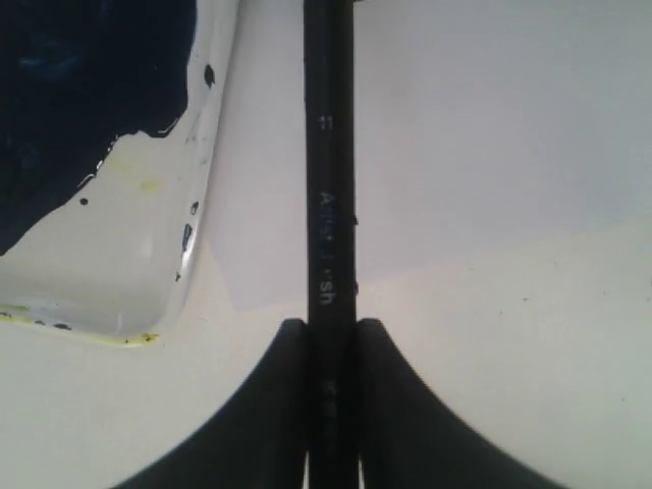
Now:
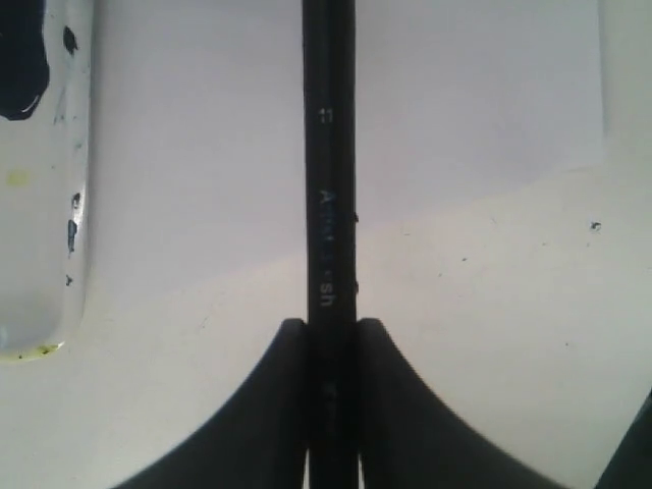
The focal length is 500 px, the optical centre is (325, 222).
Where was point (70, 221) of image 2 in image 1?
[187, 225]
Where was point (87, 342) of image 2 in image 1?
[181, 336]
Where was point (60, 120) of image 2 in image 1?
[191, 140]
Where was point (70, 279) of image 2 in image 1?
[179, 276]
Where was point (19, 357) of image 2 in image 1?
[126, 341]
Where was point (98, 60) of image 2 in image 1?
[228, 93]
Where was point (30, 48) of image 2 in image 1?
[176, 80]
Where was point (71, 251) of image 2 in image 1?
[184, 251]
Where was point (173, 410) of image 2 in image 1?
hidden
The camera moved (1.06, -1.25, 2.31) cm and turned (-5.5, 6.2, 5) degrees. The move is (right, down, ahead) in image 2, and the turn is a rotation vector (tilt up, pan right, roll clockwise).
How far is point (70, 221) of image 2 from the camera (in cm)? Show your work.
In image 1: (187, 225)
Lens distortion: small
Corrected for the turn = (187, 225) rotated by (5.5, -6.2, -5) degrees = (125, 191)
Shift in x = 125 - 70 = 55 px
Pixels from centre = 125 - 325 = -200 px
Depth = (focal length * move right - pixels from centre * move ahead) / shift = (500 * 1.06 - (-200) * 2.31) / 55 = (530 - (-462)) / 55 = 992 / 55 = 18.0 cm
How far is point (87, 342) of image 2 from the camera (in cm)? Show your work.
In image 1: (181, 336)
Lens distortion: small
Corrected for the turn = (181, 336) rotated by (5.5, -6.2, -5) degrees = (132, 304)
Shift in x = 132 - 87 = 45 px
Pixels from centre = 132 - 325 = -193 px
Depth = (focal length * move right - pixels from centre * move ahead) / shift = (500 * 1.06 - (-193) * 2.31) / 45 = (530 - (-445.83)) / 45 = 975.83 / 45 = 21.7 cm
